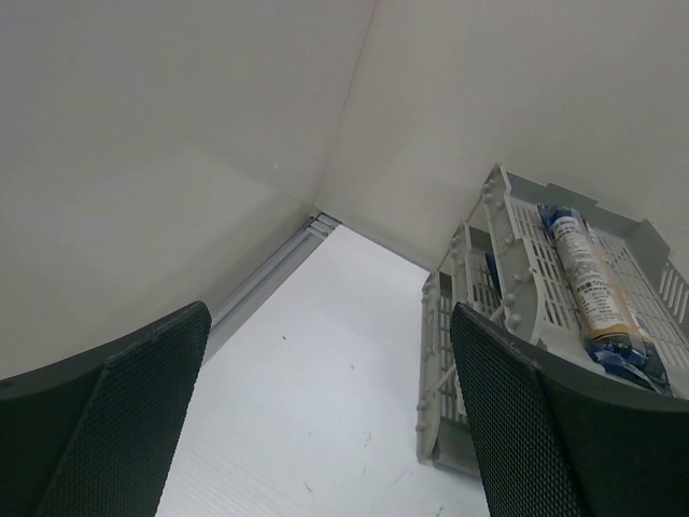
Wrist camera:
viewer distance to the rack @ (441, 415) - 50 centimetres
